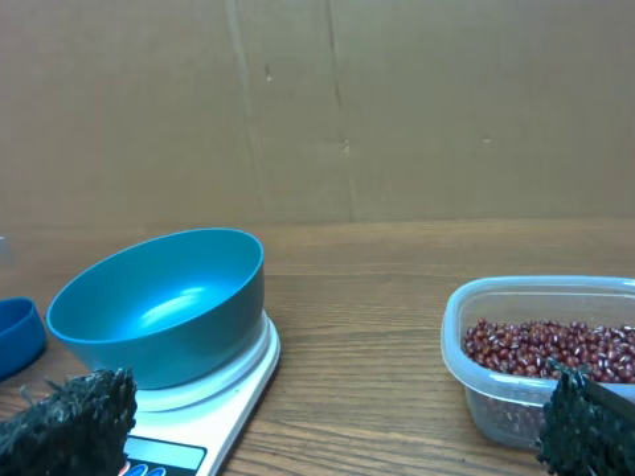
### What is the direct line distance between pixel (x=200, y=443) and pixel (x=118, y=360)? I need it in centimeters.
The distance is about 7.9cm.

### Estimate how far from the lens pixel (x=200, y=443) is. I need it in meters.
0.298m, roughly.

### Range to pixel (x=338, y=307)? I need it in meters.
0.455m or so.

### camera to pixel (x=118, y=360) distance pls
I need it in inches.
I'd say 11.4in.

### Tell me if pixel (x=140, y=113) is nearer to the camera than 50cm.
no

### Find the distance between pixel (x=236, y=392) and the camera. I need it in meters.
It's roughly 0.335m from the lens.

